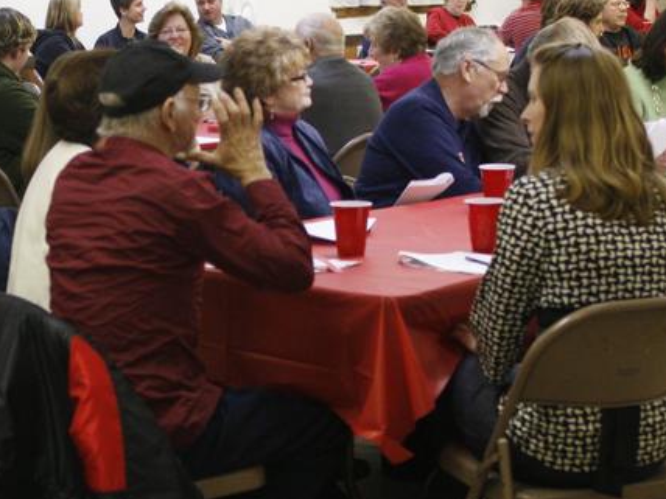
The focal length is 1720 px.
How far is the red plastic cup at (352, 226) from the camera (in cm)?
364.3
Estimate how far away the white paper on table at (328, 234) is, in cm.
399.8
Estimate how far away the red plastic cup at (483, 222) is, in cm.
369.9
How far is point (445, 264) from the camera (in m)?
3.607
